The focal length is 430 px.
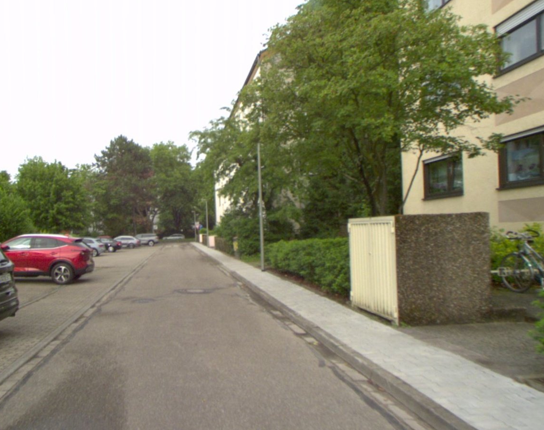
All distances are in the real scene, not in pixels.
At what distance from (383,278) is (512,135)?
669 centimetres

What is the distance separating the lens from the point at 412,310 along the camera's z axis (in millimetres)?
6432

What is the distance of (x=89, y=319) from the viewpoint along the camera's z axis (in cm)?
797

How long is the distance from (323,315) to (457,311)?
2246 mm

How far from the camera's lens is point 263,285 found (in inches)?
492

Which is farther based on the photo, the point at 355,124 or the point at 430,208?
the point at 430,208

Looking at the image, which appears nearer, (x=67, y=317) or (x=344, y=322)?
(x=344, y=322)

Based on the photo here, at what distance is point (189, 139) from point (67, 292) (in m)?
15.0

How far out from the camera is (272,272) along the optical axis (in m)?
14.5

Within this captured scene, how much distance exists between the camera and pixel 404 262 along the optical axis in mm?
6478

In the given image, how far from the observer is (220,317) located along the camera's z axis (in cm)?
832

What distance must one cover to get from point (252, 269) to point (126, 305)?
791 cm

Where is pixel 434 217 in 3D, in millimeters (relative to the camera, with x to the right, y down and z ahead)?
(4633, 122, 14780)

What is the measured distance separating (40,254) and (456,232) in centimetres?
1141

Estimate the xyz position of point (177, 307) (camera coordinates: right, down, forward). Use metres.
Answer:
(-2.13, 2.01, 9.12)

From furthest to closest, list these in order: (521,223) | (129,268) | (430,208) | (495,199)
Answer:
(129,268) > (430,208) > (495,199) > (521,223)

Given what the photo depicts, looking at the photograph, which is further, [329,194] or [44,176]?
[44,176]

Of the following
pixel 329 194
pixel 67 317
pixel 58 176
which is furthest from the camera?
pixel 58 176

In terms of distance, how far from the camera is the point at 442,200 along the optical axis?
14.4m

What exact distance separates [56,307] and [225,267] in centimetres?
1026

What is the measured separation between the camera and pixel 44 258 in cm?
1250

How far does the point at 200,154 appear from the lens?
2280cm

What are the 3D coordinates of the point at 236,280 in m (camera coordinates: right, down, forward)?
(-1.31, 2.15, 14.21)
